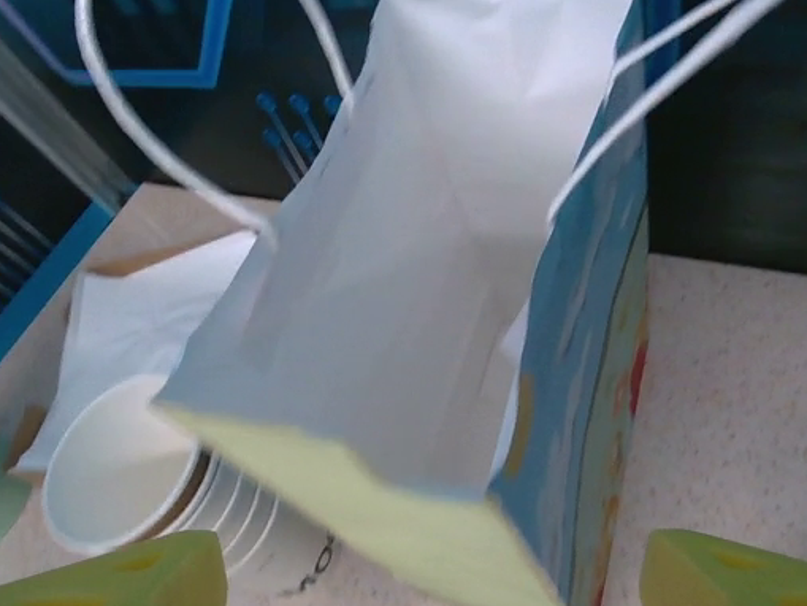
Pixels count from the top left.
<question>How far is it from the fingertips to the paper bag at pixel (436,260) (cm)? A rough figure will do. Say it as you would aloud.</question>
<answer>Twenty-eight centimetres</answer>
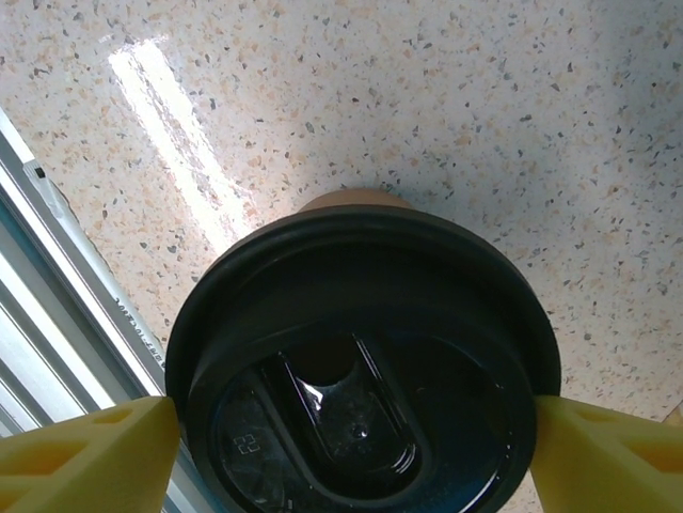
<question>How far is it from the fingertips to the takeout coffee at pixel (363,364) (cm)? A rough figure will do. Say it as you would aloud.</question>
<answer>Two centimetres</answer>
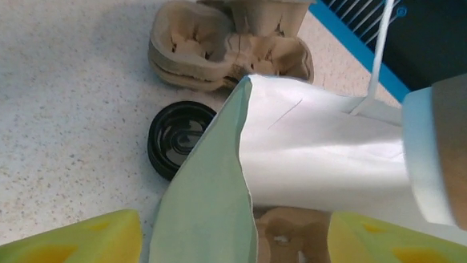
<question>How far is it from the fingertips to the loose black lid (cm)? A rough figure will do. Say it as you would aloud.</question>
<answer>Twenty-seven centimetres</answer>
